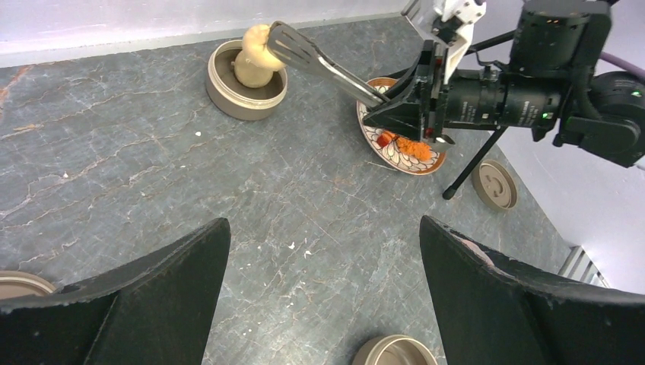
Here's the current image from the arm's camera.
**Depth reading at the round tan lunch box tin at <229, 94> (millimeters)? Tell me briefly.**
Roughly 449 millimetres.

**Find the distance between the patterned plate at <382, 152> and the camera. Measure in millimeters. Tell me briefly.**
Its depth is about 585 millimetres.

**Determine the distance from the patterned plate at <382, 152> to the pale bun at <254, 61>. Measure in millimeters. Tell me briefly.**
263 millimetres or so.

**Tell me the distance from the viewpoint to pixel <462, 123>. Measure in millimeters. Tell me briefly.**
About 366 millimetres from the camera.

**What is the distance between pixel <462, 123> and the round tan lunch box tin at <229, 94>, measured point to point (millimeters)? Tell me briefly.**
About 302 millimetres.

